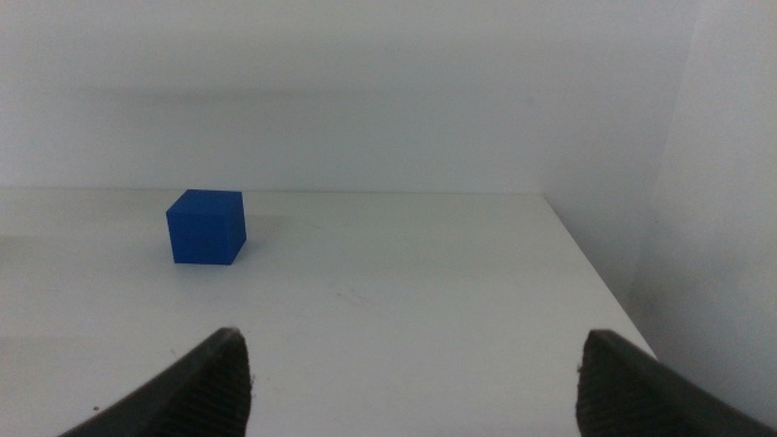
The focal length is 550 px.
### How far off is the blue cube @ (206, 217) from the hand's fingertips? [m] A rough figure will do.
Roughly 0.39 m.

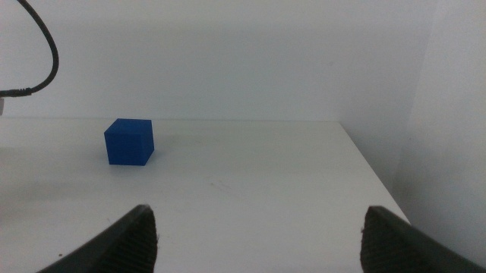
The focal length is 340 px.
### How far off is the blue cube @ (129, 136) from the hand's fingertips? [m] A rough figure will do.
Roughly 0.39 m.

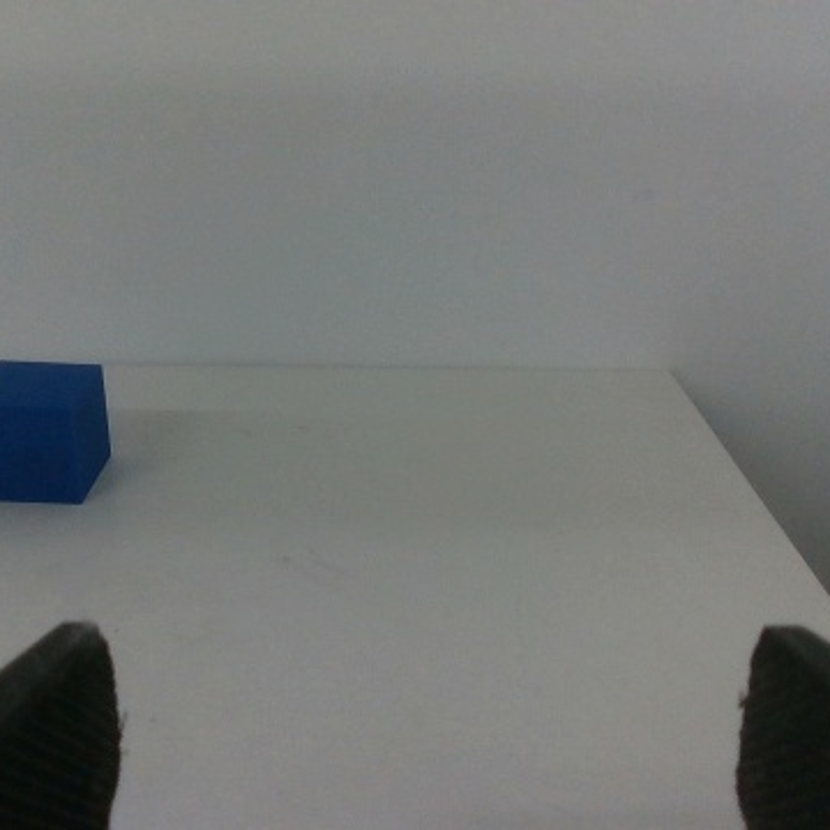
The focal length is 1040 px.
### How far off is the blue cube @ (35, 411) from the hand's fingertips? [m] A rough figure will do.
Roughly 0.39 m.

